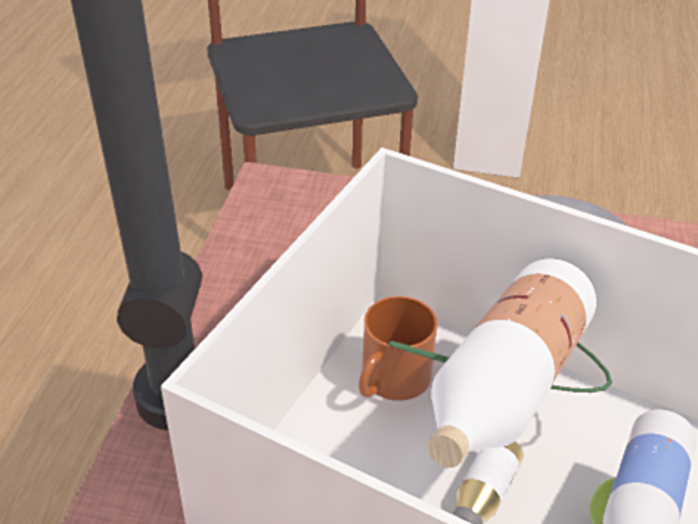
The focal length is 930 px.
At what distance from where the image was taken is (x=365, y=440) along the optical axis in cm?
100.3

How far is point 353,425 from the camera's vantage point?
1018 millimetres

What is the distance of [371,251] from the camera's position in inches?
43.09

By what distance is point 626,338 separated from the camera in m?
1.014

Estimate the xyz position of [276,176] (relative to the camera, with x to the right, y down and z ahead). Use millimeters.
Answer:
(-106, -126, 1361)

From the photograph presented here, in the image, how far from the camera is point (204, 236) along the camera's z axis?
8.158 feet

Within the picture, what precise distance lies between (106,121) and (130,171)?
0.168 ft

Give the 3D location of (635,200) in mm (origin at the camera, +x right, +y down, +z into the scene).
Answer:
(804, -175, 2634)

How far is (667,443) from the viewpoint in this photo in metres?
0.858

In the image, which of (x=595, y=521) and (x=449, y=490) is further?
(x=449, y=490)

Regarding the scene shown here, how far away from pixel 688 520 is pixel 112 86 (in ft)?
2.263

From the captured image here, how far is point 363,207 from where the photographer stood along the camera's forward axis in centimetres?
102.5

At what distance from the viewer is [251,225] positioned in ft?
4.189

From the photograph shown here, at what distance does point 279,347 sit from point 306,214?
38.0 centimetres

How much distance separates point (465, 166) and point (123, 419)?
184.6 centimetres
